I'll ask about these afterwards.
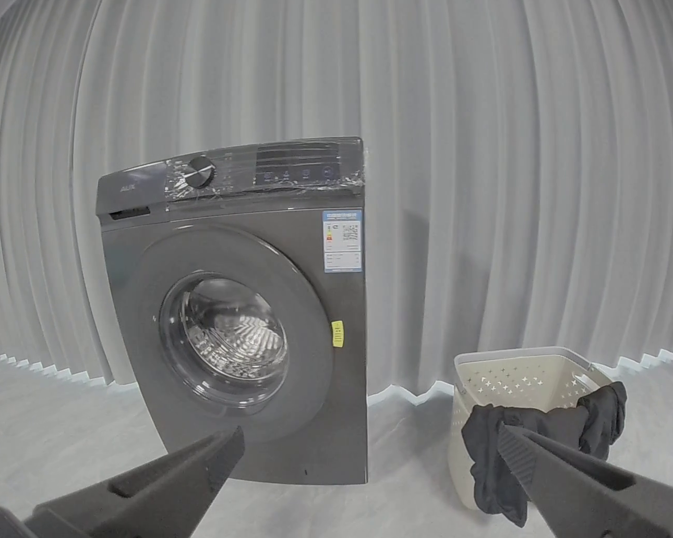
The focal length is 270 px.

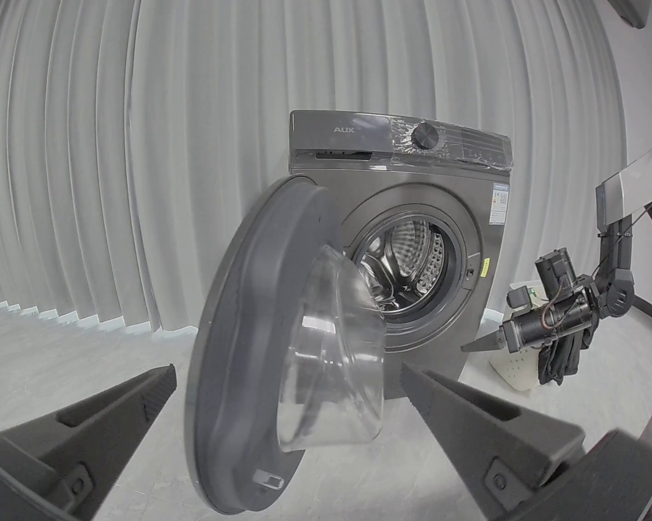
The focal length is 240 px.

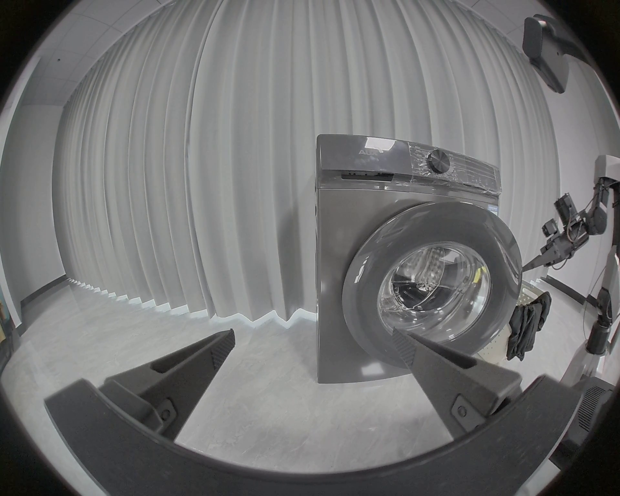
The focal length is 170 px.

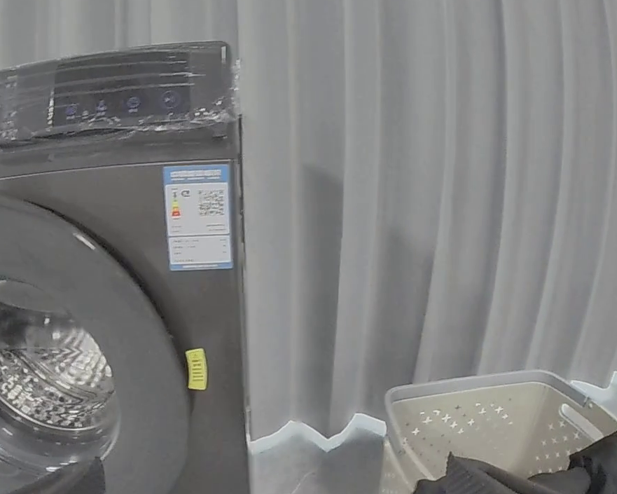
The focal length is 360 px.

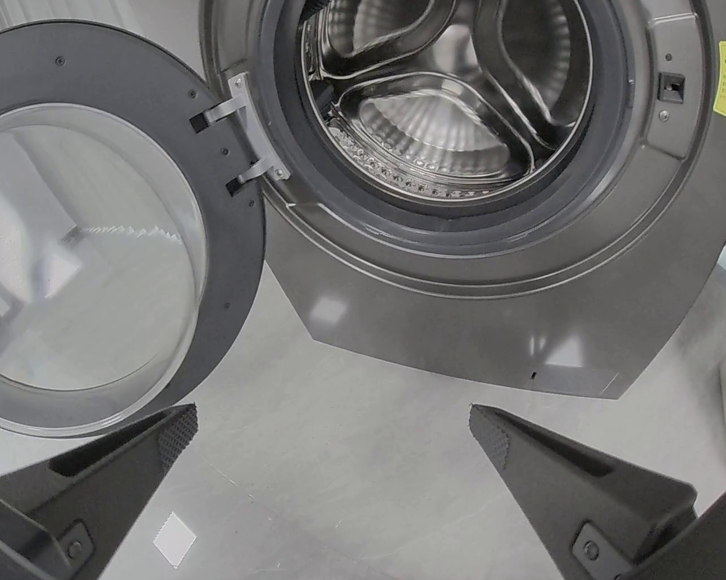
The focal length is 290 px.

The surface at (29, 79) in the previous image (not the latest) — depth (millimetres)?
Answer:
about 312 mm
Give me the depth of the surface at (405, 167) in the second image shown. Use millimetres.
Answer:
about 510 mm
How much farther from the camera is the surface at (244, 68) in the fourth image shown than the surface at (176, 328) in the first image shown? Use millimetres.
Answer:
142 mm
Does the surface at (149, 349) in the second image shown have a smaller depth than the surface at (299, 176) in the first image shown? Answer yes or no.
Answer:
no
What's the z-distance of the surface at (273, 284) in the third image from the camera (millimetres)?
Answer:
about 908 mm
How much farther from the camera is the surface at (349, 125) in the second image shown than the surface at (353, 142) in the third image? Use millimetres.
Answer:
136 mm
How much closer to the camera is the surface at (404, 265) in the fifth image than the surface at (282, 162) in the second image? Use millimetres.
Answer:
560 mm
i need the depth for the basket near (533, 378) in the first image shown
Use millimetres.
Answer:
about 635 mm
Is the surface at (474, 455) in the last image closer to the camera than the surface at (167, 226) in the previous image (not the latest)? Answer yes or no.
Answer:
no
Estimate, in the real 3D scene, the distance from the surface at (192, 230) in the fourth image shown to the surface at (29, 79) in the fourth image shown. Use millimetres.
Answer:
about 253 mm
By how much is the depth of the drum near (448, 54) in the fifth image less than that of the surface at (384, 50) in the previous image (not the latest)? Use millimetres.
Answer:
471 mm
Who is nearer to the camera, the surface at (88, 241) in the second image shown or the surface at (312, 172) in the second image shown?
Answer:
the surface at (312, 172) in the second image shown
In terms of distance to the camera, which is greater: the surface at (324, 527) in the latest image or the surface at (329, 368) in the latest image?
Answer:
the surface at (329, 368) in the latest image
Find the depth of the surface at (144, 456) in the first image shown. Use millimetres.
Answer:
about 703 mm
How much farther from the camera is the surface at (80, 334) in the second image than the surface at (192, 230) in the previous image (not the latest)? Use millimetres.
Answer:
452 mm
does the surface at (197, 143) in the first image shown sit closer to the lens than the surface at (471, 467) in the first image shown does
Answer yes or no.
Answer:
no
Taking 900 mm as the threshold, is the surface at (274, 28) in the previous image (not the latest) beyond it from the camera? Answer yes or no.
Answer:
no
